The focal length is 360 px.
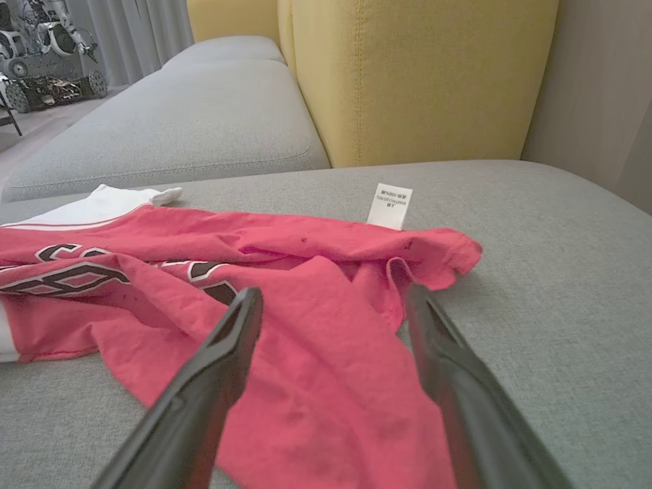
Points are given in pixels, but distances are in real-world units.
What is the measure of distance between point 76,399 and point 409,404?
0.560 feet

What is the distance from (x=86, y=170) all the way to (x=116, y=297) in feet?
1.556

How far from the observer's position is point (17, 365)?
0.198 meters

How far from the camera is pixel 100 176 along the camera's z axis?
57.5 cm

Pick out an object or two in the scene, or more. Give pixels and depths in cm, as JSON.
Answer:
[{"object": "yellow backrest", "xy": [414, 67], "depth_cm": 49.2}]

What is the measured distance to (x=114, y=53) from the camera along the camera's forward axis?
3211mm

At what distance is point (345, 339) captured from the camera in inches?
6.69

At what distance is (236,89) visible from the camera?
890 millimetres

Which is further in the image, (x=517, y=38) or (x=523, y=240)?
(x=517, y=38)

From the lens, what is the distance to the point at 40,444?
0.531 feet

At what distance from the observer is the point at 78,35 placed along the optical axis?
2770 millimetres

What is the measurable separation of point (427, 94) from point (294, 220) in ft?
1.141

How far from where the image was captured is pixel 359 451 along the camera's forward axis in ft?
0.494

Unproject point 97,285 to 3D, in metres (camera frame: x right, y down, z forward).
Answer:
(-0.138, 0.025, 0.214)

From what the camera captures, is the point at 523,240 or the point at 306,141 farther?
the point at 306,141

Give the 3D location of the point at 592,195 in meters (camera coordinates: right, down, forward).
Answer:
(0.279, -0.052, 0.370)

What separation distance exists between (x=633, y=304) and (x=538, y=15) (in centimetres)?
43.4

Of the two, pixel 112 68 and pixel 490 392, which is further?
pixel 112 68
